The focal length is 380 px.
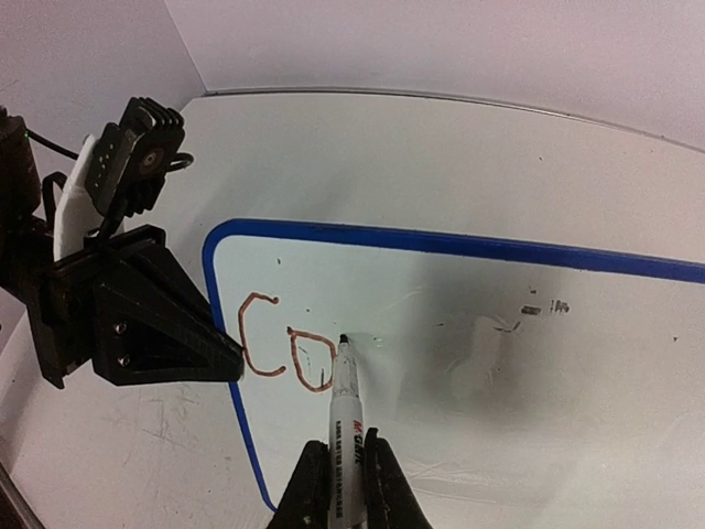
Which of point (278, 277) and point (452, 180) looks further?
point (452, 180)

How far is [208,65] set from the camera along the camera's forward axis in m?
0.683

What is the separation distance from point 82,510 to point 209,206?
0.399 meters

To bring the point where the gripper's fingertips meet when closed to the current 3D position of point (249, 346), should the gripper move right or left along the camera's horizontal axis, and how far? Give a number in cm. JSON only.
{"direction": "left", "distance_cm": 4.5}

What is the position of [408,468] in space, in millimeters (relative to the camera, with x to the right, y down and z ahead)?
(30, 95, 161)

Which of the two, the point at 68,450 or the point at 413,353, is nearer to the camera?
the point at 413,353

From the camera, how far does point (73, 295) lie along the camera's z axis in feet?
0.476

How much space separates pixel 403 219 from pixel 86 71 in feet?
1.905

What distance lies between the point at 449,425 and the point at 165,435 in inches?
10.99

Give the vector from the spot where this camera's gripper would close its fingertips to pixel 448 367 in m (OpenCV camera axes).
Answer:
(0.036, -0.015, 0.037)

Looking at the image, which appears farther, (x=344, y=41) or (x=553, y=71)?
(x=344, y=41)

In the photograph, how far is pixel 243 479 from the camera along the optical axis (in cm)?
27.0

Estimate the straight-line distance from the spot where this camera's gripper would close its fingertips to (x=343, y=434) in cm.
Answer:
1.0

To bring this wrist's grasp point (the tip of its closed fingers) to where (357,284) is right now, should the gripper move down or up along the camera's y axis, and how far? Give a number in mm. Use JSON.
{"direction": "up", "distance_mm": 45}

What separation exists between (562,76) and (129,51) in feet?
2.362

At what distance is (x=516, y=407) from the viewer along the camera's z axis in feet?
0.418

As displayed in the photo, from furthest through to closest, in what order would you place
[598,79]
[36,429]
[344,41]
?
[344,41]
[598,79]
[36,429]

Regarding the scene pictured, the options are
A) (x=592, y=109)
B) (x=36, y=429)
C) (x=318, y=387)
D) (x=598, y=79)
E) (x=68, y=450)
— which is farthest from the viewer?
(x=592, y=109)

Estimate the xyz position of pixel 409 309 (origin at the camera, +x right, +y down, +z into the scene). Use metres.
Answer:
(0.022, 0.014, 0.128)

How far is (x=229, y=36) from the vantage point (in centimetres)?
60.1

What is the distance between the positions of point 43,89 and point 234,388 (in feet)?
1.938

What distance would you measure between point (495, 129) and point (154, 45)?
633 millimetres

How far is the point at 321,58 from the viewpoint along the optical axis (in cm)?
57.7

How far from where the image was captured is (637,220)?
12.54 inches

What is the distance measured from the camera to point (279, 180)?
47.2 centimetres

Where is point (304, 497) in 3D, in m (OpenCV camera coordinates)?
(-0.008, 0.045, 0.065)

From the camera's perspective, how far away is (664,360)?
99 millimetres
